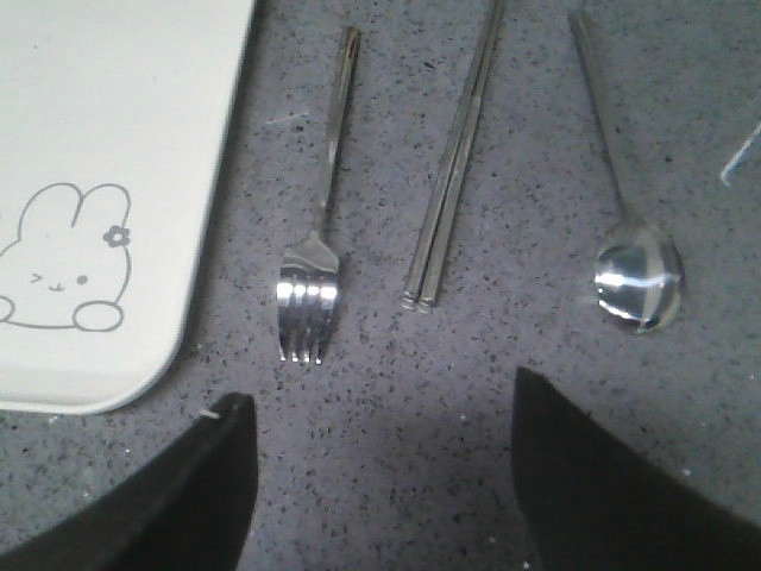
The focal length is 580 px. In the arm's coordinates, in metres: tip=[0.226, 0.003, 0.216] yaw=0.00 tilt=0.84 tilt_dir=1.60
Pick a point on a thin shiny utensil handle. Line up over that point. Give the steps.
Thin shiny utensil handle: pixel (350, 42)
Spot straight below the gripper: (399, 498)
Error right in the image ~ -0.020 m
Error up in the image ~ 0.226 m
Image right, in the arm's axes = (cos(yaw), sin(yaw)) = (cos(0.00), sin(0.00)) = (1.000, 0.000)
Image up, in the arm's axes = (-sin(yaw), cos(yaw)) = (0.000, 1.000)
Move = error right * image right + error up * image up = -0.020 * (1.000, 0.000) + 0.226 * (0.000, 1.000) = (-0.020, 0.226) m
New position = tip + move = (0.226, 0.003) + (-0.020, 0.226) = (0.206, 0.229) m
Distance to move = sqrt((-0.020)**2 + 0.226**2) = 0.227 m
Lined up to begin with (within 0.02 m)? 0.227 >= 0.02, so no
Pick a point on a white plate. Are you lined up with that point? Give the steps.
White plate: pixel (117, 89)
Spot straight below the gripper: (399, 498)
Error right in the image ~ -0.137 m
Error up in the image ~ 0.194 m
Image right, in the arm's axes = (cos(yaw), sin(yaw)) = (cos(0.00), sin(0.00)) = (1.000, 0.000)
Image up, in the arm's axes = (-sin(yaw), cos(yaw)) = (0.000, 1.000)
Move = error right * image right + error up * image up = -0.137 * (1.000, 0.000) + 0.194 * (0.000, 1.000) = (-0.137, 0.194) m
New position = tip + move = (0.226, 0.003) + (-0.137, 0.194) = (0.089, 0.197) m
Distance to move = sqrt((-0.137)**2 + 0.194**2) = 0.237 m
Lined up (within 0.02 m)? 0.237 >= 0.02, so no
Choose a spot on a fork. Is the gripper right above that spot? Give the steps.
Fork: pixel (307, 286)
Spot straight below the gripper: (399, 498)
Error right in the image ~ -0.037 m
Error up in the image ~ 0.082 m
Image right, in the arm's axes = (cos(yaw), sin(yaw)) = (cos(0.00), sin(0.00)) = (1.000, 0.000)
Image up, in the arm's axes = (-sin(yaw), cos(yaw)) = (0.000, 1.000)
Move = error right * image right + error up * image up = -0.037 * (1.000, 0.000) + 0.082 * (0.000, 1.000) = (-0.037, 0.082) m
New position = tip + move = (0.226, 0.003) + (-0.037, 0.082) = (0.189, 0.085) m
Distance to move = sqrt((-0.037)**2 + 0.082**2) = 0.090 m
Lined up (within 0.02 m)? 0.090 >= 0.02, so no
